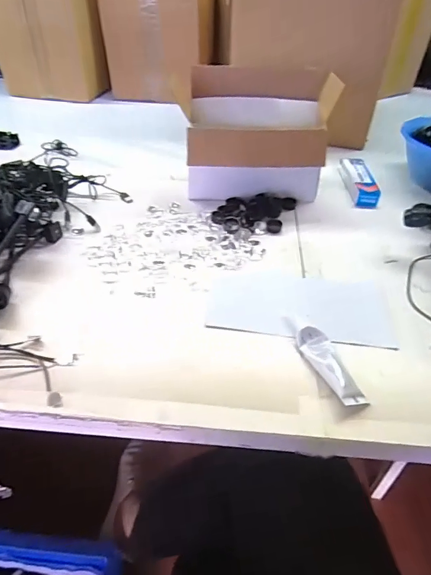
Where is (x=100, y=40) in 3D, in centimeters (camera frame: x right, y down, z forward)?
(-32.2, -69.6, 111.5)

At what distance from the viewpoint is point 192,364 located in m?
0.47

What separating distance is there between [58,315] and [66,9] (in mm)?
972

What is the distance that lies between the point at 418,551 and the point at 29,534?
0.87 metres

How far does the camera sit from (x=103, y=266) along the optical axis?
58.2 centimetres

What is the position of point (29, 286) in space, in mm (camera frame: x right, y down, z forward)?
(-259, -2, 553)

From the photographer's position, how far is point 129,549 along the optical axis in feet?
1.93

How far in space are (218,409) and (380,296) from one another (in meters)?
0.29

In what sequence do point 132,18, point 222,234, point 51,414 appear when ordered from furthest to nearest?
point 132,18, point 222,234, point 51,414

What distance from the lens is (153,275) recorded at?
1.885 ft

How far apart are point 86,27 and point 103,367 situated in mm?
1056

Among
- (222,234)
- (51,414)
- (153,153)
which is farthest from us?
(153,153)

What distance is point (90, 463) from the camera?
711mm

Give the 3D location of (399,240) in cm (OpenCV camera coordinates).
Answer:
(30.6, -7.7, 65.8)

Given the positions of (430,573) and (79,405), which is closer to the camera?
(79,405)

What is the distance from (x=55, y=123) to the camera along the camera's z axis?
0.99 metres

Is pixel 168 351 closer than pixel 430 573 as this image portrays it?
Yes

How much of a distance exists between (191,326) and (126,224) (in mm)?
254

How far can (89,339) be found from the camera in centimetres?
48.0

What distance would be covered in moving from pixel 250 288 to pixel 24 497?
503 mm

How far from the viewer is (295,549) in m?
0.41

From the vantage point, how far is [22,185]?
0.62 meters

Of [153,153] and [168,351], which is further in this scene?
[153,153]
